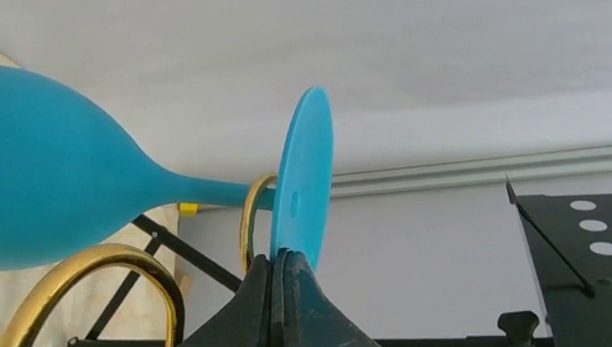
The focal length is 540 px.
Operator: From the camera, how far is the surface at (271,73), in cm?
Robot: 55.0 cm.
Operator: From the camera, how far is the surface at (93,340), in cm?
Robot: 51.8 cm.
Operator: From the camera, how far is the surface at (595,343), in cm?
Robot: 33.8 cm.
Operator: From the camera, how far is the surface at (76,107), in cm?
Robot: 17.5 cm.
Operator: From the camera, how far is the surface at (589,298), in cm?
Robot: 38.7 cm.
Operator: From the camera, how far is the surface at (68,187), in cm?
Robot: 16.3 cm.
